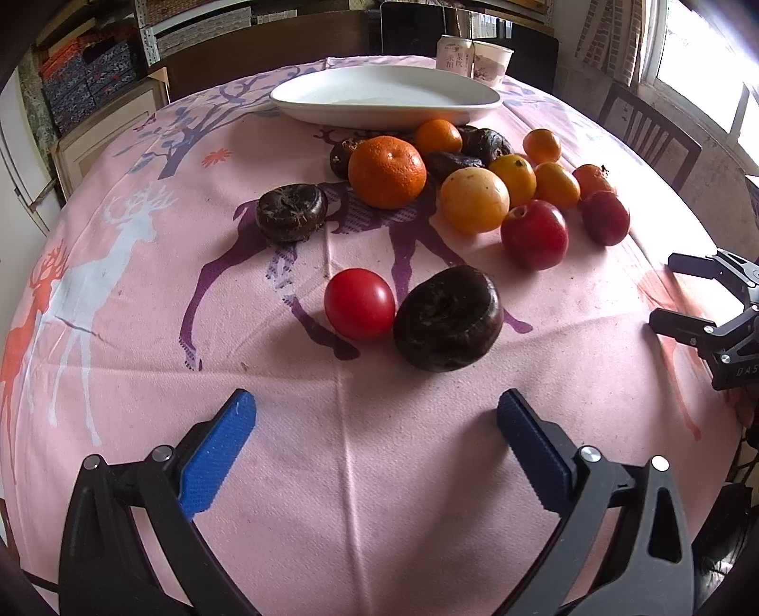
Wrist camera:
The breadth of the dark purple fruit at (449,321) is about 4.3 centimetres.
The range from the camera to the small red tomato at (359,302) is 11.1 centimetres.
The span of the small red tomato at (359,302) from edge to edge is 2.8 centimetres.
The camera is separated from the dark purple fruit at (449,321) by 10.0 centimetres.
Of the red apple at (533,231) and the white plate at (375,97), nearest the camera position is the red apple.
